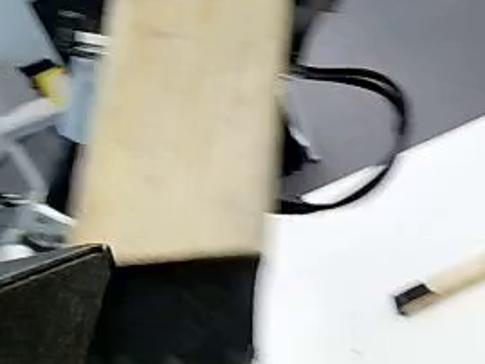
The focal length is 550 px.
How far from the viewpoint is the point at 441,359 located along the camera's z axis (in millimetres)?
397

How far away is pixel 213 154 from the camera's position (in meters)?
0.144

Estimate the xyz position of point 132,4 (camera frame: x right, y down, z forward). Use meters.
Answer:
(-0.029, -0.049, 0.166)

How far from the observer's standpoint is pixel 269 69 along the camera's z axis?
0.156 m

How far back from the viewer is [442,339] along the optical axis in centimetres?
41.3

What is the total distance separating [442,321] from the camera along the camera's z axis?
1.415 feet

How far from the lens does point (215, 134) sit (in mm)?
147

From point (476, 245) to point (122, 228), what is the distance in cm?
44.8

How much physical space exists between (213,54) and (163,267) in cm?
6.1

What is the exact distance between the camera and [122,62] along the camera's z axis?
0.158 m

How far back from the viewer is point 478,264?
0.455 m

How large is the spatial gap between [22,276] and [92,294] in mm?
18

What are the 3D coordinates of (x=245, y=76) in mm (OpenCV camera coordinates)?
(1, -29, 155)

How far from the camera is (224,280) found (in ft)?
0.440

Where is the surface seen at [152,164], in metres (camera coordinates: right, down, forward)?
(-0.022, -0.004, 0.143)

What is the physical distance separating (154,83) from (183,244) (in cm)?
4.7
